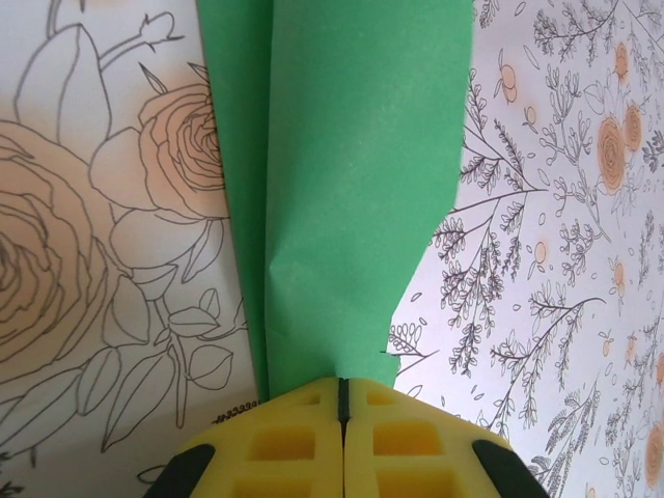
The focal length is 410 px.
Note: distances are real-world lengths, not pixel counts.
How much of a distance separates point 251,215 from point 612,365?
225 millimetres

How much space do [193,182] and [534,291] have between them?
0.14m

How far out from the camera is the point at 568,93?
18.1 centimetres

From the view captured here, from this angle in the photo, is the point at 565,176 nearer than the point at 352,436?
No

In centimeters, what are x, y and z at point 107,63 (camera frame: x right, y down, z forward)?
(-3.9, -3.1, 6.8)

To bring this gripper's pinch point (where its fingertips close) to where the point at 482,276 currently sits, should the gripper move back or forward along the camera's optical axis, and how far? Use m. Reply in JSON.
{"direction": "forward", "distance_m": 0.044}

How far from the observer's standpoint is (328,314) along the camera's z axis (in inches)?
3.41

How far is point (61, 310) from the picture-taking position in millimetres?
64

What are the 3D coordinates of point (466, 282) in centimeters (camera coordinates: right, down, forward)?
(4.3, 1.1, 13.2)

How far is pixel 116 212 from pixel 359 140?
0.145ft

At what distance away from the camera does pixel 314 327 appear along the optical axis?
86 mm

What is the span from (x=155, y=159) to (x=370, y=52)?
43 millimetres

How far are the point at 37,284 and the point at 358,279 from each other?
0.06 m

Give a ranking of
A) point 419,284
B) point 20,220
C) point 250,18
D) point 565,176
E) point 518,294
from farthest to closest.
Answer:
point 565,176, point 518,294, point 419,284, point 250,18, point 20,220

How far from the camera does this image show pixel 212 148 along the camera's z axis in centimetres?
7.9

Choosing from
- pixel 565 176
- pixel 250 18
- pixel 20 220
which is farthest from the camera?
pixel 565 176

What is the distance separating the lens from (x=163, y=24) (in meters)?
0.07

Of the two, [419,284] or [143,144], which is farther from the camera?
[419,284]

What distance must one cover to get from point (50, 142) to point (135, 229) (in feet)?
0.06

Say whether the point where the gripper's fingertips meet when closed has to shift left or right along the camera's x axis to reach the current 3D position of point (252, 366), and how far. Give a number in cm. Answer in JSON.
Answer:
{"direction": "left", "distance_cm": 1.9}

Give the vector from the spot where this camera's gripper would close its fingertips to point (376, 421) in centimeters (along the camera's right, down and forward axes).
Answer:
(0.5, -0.5, -2.4)

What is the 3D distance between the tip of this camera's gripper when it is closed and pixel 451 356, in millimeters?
48

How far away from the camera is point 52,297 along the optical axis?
0.207 ft

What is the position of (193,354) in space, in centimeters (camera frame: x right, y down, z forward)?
(-2.7, 2.0, 7.7)

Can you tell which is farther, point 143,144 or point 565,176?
point 565,176

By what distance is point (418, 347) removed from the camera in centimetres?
11.7

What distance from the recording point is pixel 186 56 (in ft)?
0.25
